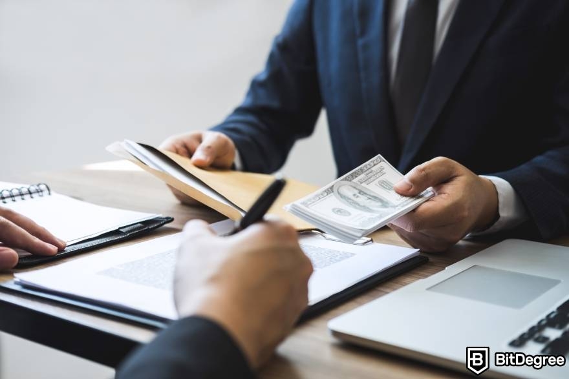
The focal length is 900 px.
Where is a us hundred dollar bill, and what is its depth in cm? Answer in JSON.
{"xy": [358, 200], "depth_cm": 80.1}
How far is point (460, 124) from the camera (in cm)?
106.3
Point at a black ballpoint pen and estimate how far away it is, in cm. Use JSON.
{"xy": [260, 206], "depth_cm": 61.2}
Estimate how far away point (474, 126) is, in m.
1.06
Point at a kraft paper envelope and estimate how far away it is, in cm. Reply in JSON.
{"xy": [229, 187], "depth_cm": 90.7}
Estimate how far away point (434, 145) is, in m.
1.08
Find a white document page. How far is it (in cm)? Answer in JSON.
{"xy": [158, 268], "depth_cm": 72.7}
